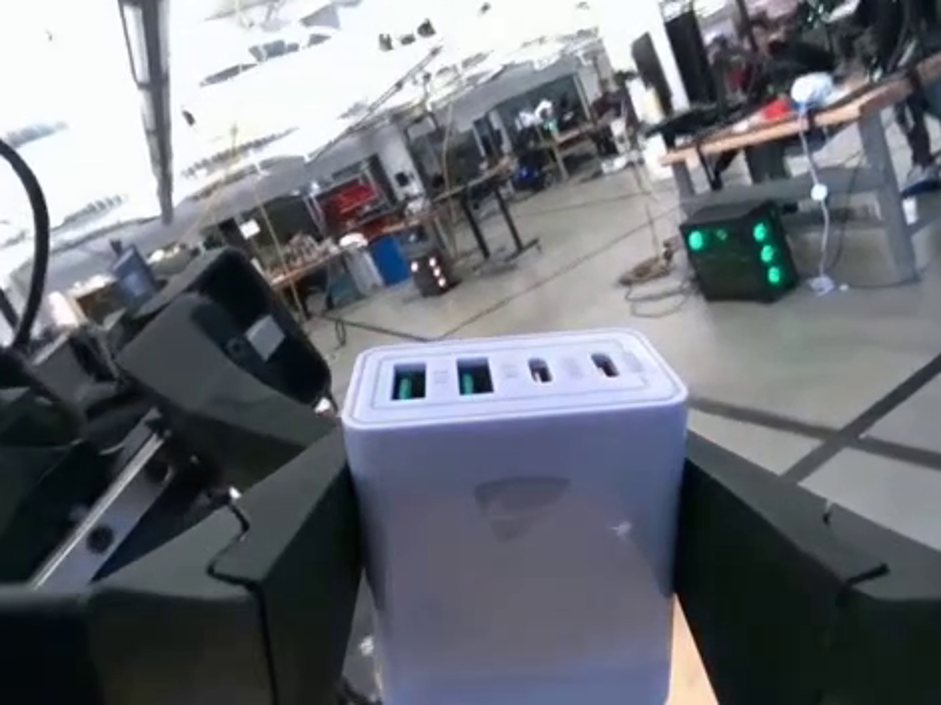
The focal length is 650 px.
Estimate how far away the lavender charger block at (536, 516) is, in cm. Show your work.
Real size: about 4.4 cm
Edges: (360, 516), (676, 516)
Size in the image = 676 - 360 = 316 px
Distance = focal length * real size / size in the image = 650 * 4.4 / 316 = 9.1 cm
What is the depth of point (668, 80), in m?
3.971
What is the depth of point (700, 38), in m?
3.711
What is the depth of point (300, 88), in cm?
536.7
